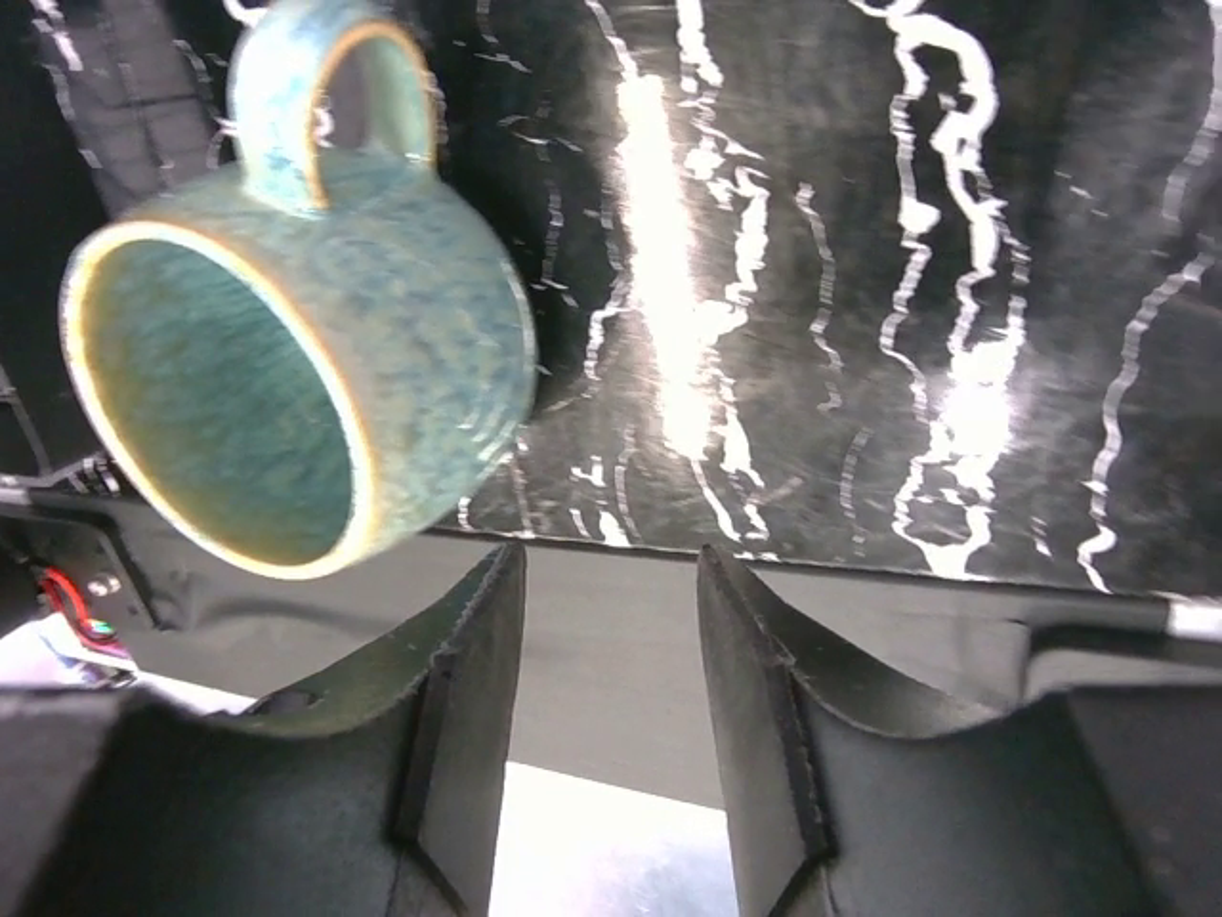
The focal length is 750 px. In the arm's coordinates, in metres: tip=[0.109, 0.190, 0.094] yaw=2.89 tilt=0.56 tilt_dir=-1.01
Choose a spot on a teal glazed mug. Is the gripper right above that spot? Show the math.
Teal glazed mug: at (298, 335)
Spot straight below the gripper: (735, 406)
Error right in the image ≈ -0.066 m
Error up in the image ≈ 0.041 m
Image right, in the arm's axes = (cos(yaw), sin(yaw)) = (cos(2.89), sin(2.89)) = (-0.969, 0.249)
Image up, in the arm's axes = (-sin(yaw), cos(yaw)) = (-0.249, -0.969)
Move = error right × image right + error up × image up = -0.066 × (-0.969, 0.249) + 0.041 × (-0.249, -0.969) = (0.054, -0.056) m
Target = tip + move = (0.109, 0.190) + (0.054, -0.056) = (0.163, 0.134) m
Distance to move = √(0.054² + (-0.056)²) = 0.078 m
Lined up (within 0.02 m)? 0.078 ≥ 0.02, so no
